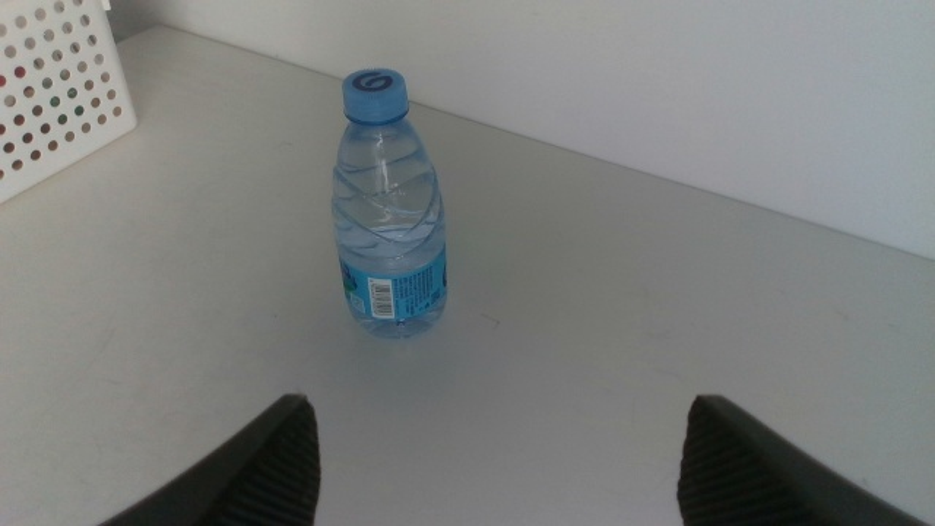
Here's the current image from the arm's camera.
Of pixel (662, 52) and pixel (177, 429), pixel (662, 52) is higher.
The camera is 327 mm above the tabletop.
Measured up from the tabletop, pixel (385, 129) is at 152 mm.
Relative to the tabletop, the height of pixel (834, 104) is 101 mm.
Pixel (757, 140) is 57 mm above the tabletop.
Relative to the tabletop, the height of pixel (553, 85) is 57 mm.
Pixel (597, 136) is 21 mm above the tabletop.
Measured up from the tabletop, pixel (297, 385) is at 0 mm.
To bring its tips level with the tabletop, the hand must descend 224 mm.
